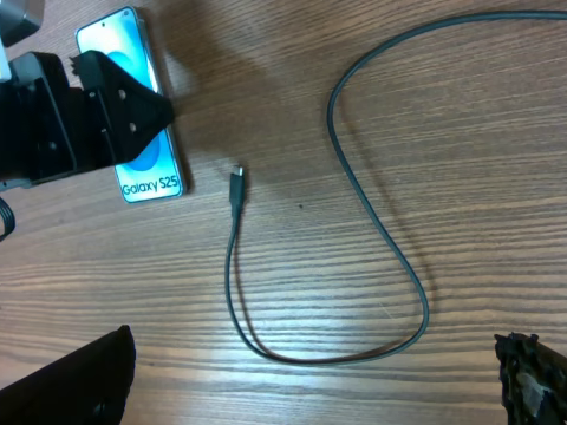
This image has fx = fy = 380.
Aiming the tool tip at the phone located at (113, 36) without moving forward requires 15.8cm left and 7.3cm up.
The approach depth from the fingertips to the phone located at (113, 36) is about 24.5cm.
